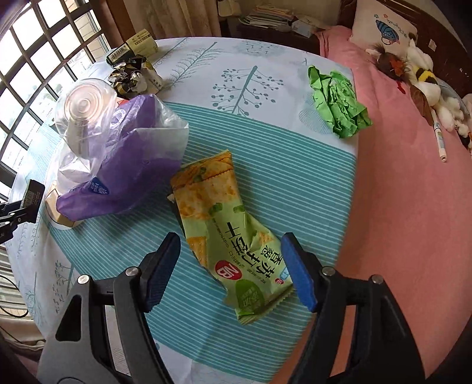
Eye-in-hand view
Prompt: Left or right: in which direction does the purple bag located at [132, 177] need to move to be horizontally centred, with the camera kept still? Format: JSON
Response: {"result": "right"}

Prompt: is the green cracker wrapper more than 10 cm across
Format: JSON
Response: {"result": false}

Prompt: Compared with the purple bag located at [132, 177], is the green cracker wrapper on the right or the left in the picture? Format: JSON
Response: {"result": "right"}

